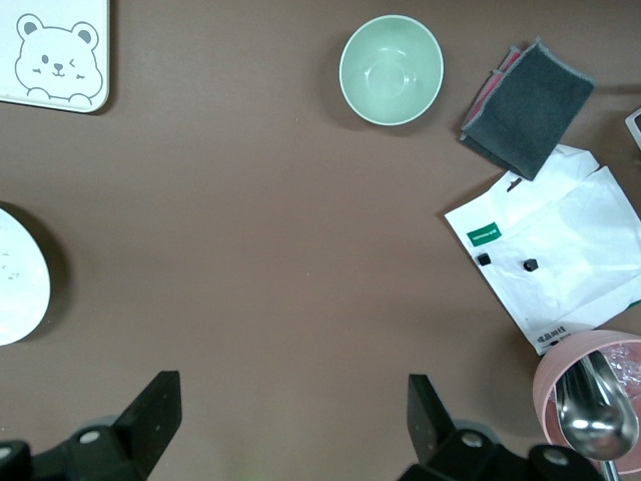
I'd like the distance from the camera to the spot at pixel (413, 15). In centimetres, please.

48.1 cm

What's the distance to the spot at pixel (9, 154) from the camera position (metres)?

0.538 m

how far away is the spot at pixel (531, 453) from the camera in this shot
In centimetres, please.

9.9 cm

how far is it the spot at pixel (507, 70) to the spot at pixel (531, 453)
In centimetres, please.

50.0 cm

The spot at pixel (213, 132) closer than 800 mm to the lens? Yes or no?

yes

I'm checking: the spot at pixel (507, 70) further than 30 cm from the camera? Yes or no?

yes

